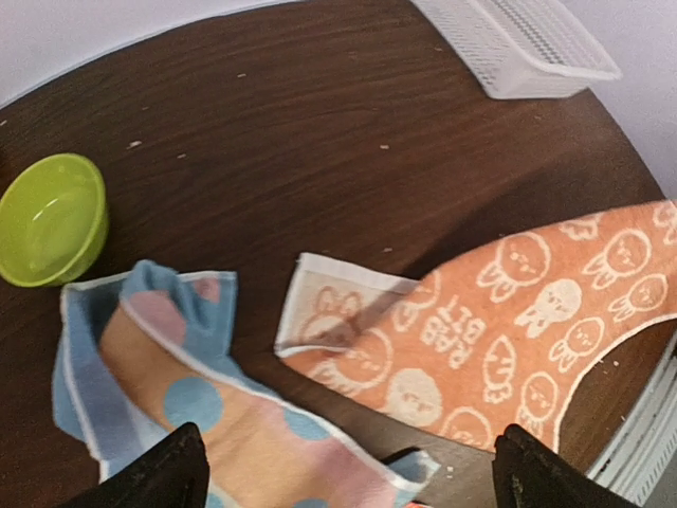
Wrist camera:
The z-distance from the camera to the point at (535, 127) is 42.2 centimetres.
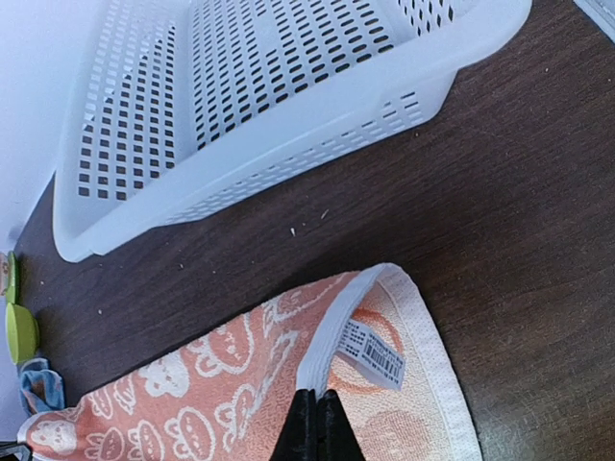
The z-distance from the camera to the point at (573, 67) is 13.5 centimetres.
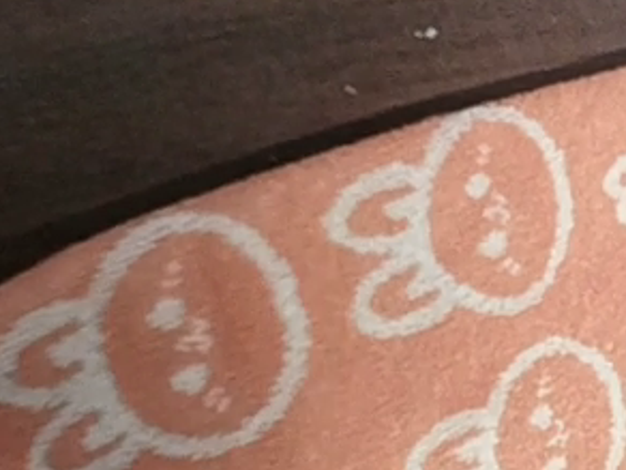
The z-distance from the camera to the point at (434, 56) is 18.0 centimetres.
